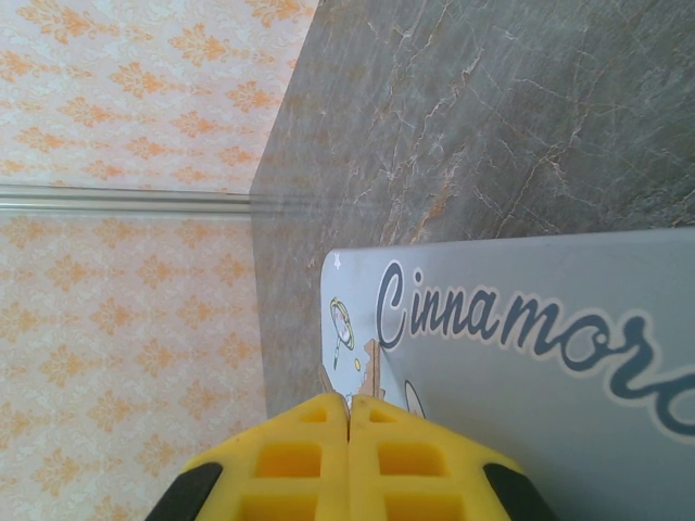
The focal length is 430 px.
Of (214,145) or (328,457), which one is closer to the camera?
(328,457)

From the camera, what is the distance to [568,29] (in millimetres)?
146

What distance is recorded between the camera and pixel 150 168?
649mm

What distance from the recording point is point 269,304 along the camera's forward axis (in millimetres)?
590

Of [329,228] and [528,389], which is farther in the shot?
[329,228]

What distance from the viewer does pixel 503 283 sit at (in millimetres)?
78

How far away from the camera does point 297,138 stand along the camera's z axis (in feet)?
1.495

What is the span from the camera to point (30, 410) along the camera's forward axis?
1.930 feet

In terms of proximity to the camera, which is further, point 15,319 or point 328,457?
point 15,319

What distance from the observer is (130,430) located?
0.624 metres

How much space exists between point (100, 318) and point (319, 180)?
47.7 cm

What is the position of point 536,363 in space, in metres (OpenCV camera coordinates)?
(0.031, 0.018, 0.070)

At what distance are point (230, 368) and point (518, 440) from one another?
27.10 inches

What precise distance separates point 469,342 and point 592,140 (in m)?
0.094

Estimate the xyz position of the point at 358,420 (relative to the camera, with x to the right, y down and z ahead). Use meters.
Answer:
(0.001, 0.030, 0.078)

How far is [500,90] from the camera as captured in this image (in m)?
0.176
